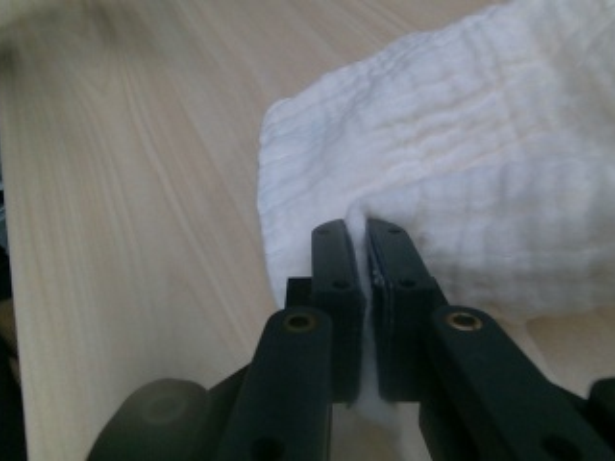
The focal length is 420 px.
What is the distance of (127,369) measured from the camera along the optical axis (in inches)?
6.15

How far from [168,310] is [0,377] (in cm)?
15.4

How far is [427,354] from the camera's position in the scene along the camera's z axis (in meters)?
0.071

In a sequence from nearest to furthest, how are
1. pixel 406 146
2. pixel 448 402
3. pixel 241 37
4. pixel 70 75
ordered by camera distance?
pixel 448 402, pixel 406 146, pixel 241 37, pixel 70 75

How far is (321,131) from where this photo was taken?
0.164m

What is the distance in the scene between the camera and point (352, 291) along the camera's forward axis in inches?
2.95

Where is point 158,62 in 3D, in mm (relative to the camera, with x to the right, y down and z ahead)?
(-88, -100, 250)

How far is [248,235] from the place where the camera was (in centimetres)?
17.1

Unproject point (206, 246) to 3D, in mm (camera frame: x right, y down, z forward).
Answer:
(-41, 7, 174)

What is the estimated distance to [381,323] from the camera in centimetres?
8.0

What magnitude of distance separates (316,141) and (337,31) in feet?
0.300

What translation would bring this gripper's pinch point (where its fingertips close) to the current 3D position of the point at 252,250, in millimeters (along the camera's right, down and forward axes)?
(-33, 2, 55)

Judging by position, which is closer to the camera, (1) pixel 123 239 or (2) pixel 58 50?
(1) pixel 123 239

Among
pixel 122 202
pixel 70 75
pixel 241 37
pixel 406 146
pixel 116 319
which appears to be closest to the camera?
pixel 406 146

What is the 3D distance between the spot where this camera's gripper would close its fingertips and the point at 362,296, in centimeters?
3.5

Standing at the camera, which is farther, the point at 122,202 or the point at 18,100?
the point at 18,100

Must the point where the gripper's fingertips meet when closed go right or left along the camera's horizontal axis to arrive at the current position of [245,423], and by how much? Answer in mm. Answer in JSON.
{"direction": "left", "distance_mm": 19}

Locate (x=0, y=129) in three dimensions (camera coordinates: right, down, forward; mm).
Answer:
(-190, -63, 262)

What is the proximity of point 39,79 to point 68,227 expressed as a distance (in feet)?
0.457

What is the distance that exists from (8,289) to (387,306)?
0.442m

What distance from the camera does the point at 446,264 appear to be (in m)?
0.103

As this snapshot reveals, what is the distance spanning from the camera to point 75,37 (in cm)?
29.3

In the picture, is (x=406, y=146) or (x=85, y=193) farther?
(x=85, y=193)

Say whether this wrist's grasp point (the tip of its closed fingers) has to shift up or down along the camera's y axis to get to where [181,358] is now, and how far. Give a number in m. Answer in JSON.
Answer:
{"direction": "down", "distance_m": 0.040}

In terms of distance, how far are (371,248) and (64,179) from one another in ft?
0.635

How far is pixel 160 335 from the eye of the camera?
0.524 feet
